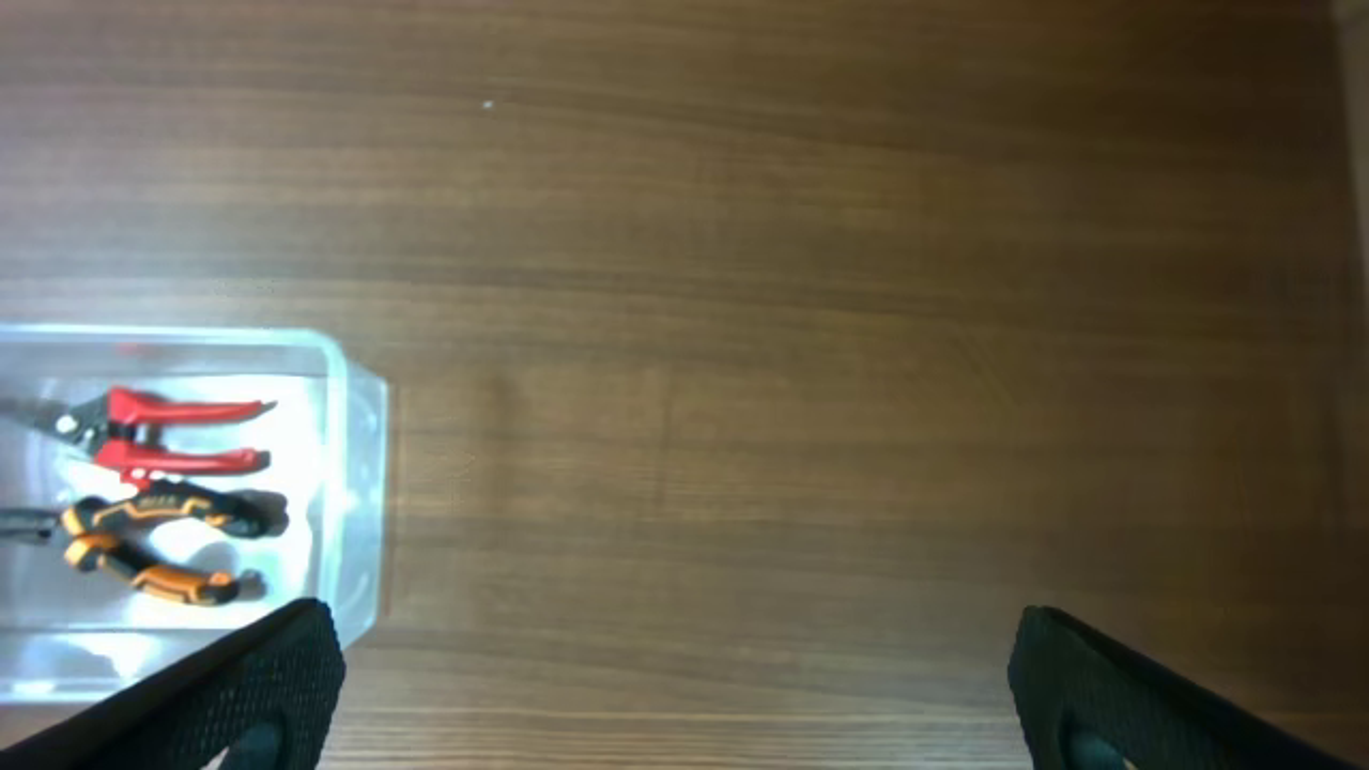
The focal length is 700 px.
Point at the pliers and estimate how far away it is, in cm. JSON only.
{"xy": [108, 424], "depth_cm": 42.5}
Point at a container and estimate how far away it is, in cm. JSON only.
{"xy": [93, 634], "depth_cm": 42.0}
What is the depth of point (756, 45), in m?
0.49
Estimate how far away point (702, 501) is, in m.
0.45
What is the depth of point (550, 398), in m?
0.45
